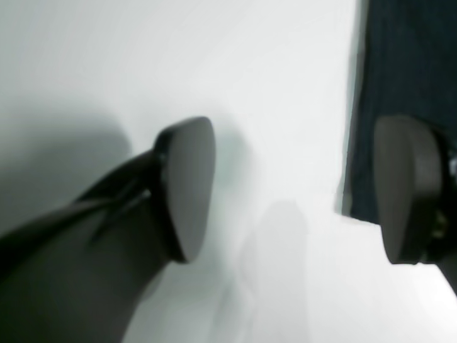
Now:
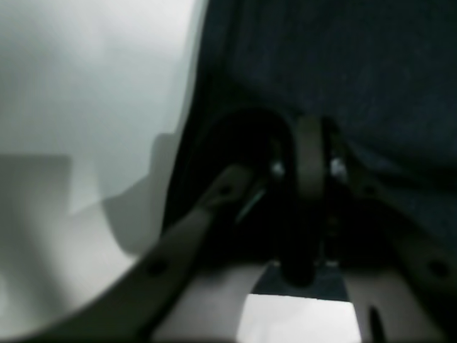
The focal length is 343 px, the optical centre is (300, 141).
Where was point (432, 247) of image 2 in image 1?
on the gripper
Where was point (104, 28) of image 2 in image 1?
out of view
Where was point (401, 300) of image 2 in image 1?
on the gripper
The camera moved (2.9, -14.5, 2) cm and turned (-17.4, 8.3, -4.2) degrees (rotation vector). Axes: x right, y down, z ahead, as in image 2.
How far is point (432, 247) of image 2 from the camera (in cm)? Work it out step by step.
In image 1: it moves with the camera, so can't triangulate
Depth ≈ 6.6 cm
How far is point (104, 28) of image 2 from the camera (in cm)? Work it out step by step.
In image 1: out of view, so can't triangulate
Depth ≈ 13.7 cm
